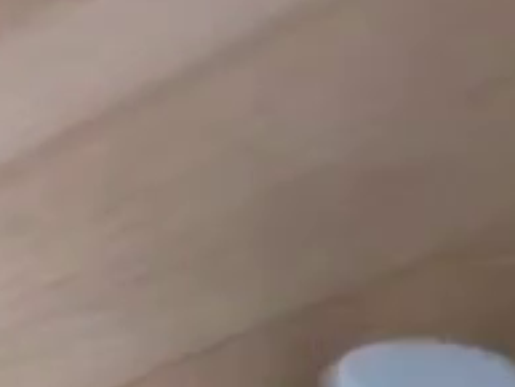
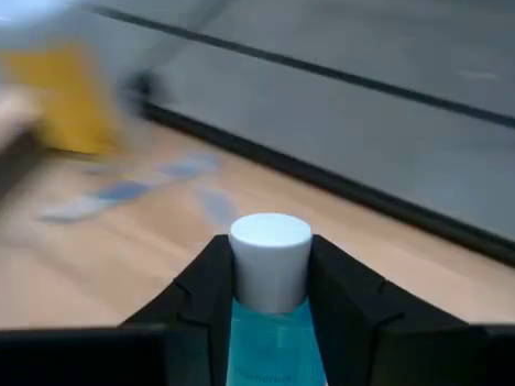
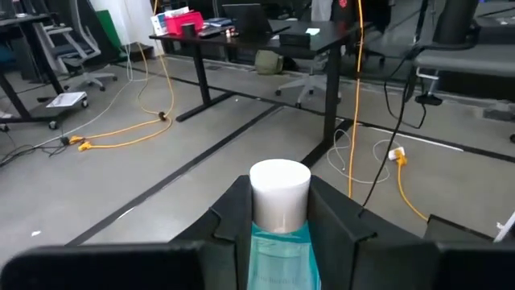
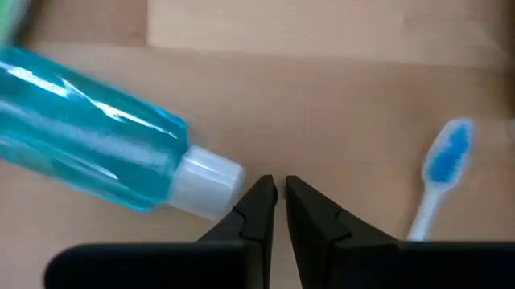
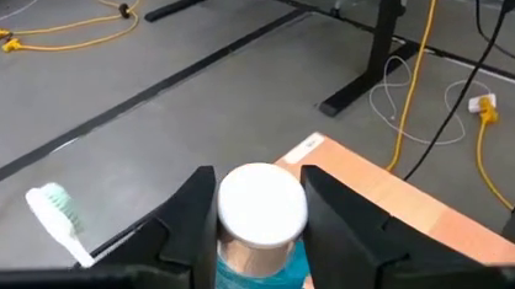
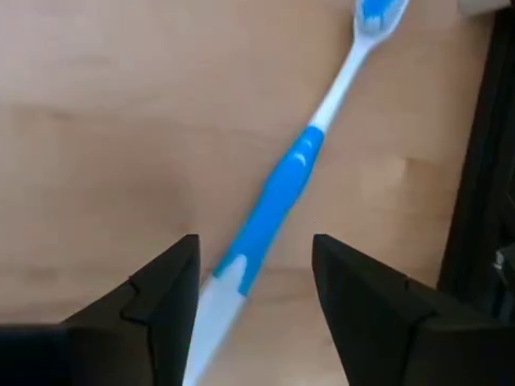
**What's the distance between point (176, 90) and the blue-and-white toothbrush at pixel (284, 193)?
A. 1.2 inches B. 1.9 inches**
B

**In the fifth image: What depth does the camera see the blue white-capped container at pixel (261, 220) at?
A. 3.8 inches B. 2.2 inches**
A

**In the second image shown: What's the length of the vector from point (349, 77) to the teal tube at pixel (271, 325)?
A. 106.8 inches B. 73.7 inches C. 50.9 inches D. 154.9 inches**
B

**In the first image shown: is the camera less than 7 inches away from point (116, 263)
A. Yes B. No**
A

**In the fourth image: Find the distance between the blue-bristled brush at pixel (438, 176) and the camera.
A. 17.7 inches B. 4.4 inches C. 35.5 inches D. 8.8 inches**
B

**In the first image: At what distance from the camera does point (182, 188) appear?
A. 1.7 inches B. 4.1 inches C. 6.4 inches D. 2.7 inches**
B

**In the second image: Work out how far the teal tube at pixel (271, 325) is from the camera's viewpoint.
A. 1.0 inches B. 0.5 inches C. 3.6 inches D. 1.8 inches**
C

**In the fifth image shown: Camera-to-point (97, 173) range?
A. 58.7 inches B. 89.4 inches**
A

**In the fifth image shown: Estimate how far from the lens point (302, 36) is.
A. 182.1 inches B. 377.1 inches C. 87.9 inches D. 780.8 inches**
C

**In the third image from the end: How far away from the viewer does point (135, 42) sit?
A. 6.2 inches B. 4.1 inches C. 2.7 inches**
B

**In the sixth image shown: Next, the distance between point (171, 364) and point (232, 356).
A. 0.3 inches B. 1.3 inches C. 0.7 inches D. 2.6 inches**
D

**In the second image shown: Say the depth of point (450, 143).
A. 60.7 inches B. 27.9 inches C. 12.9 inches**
A

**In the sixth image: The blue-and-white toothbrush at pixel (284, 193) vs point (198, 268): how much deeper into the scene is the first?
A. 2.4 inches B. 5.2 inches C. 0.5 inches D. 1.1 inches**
D

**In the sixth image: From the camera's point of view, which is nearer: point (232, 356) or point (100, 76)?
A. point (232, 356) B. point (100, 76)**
B

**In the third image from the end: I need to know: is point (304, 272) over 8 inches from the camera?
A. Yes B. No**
B

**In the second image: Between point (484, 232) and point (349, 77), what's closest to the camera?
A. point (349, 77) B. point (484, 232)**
B

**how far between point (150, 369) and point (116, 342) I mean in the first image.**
0.2 inches

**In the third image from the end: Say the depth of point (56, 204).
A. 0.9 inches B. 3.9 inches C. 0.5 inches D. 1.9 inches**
B

